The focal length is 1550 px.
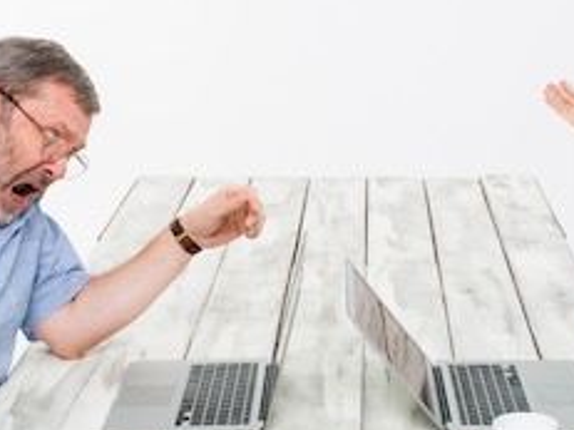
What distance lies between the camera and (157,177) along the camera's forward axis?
3708 mm

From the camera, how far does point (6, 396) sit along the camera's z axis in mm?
2359

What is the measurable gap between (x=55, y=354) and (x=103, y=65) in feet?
9.63

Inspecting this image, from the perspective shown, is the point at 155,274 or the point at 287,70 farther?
the point at 287,70

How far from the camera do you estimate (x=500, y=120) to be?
5.34 metres

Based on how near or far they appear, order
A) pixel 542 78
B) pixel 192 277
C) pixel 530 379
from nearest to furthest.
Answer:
pixel 530 379, pixel 192 277, pixel 542 78

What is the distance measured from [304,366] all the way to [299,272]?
523 millimetres

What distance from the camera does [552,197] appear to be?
5.28 metres

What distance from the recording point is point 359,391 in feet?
7.61

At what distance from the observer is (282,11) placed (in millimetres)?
5339

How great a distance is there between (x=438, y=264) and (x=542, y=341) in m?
0.49

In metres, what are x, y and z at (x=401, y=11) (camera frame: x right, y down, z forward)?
(0.39, -0.70, 5.34)

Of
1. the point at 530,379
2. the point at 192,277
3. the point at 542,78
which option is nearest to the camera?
the point at 530,379

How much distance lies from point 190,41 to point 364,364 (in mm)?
3078

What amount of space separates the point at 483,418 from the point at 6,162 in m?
0.93

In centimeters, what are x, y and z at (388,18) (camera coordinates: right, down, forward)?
(35, -67, 534)

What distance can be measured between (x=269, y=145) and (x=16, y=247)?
109 inches

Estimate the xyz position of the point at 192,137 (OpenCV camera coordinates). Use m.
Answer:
(-0.32, -0.26, 5.36)

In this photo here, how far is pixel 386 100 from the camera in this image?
537 cm

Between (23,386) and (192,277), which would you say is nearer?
(23,386)

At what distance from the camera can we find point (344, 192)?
139 inches

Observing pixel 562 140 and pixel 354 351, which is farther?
pixel 562 140

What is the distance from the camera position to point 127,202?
345 cm
